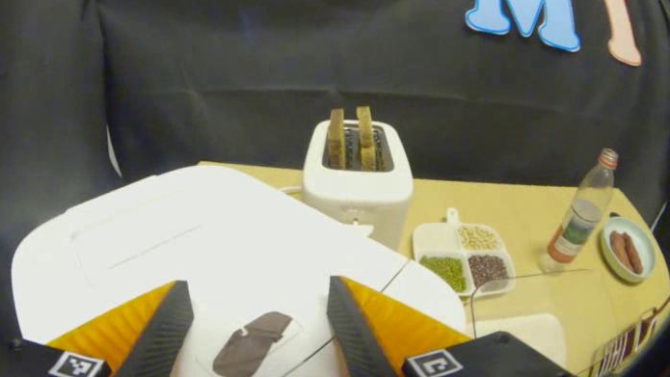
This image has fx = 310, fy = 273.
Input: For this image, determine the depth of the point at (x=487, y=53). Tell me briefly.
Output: 629mm from the camera.
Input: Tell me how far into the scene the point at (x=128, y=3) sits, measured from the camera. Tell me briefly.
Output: About 530mm from the camera.
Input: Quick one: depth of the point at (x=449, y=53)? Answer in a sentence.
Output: The camera is 641mm from the point at (x=449, y=53).
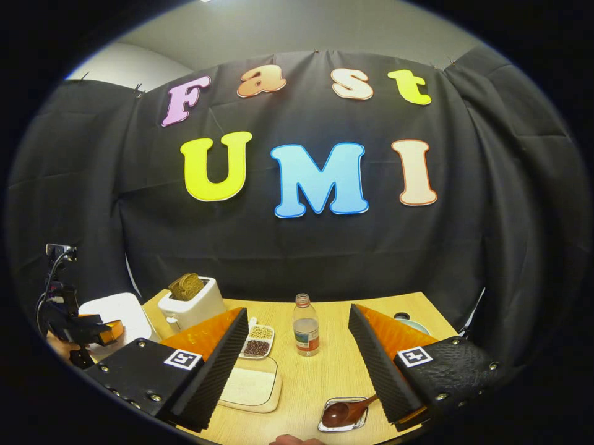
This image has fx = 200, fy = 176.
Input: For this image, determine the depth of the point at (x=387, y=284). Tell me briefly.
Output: 786mm from the camera.
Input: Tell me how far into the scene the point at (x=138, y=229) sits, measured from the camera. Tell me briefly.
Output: About 806mm from the camera.
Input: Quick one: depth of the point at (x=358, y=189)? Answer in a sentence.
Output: The camera is 760mm from the point at (x=358, y=189).
